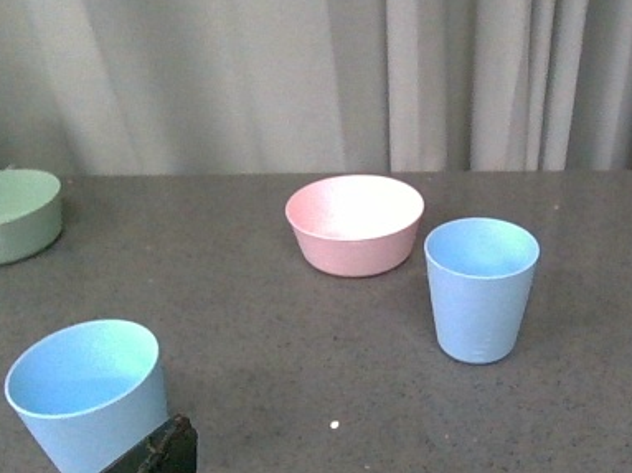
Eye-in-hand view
**Question:** The cup at column 482, row 259: left or right of the hand?
**Answer:** right

**Question:** If the gripper moves 30 in in the direction it points, is it still short of the cup at column 482, row 259, or not? Return a boolean.
**Answer:** false

